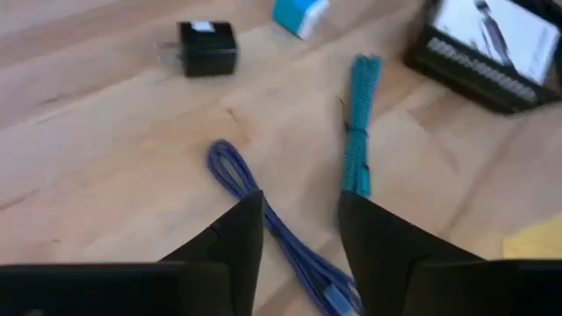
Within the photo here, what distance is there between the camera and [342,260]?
192 millimetres

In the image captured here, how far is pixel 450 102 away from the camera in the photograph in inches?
11.33

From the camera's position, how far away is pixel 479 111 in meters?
0.29

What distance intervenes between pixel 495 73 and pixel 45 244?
35.8cm

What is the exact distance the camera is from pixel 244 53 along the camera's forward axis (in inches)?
9.61

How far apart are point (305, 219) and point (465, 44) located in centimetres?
20.6

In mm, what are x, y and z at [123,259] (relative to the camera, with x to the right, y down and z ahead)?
(-88, 58, 160)

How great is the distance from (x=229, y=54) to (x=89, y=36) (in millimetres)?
108

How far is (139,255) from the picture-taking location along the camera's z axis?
16.2 cm

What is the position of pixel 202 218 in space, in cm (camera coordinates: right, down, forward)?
(-4.8, 3.9, 18.0)

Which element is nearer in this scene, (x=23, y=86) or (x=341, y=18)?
(x=23, y=86)

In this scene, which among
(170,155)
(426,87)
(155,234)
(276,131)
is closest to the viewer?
(155,234)

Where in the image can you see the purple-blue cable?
(264, 211)

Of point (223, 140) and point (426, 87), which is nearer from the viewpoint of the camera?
point (223, 140)

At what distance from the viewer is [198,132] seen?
0.20 meters

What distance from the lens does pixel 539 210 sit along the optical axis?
0.844 ft

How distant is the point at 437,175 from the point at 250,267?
218 mm

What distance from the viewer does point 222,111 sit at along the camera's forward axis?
215mm
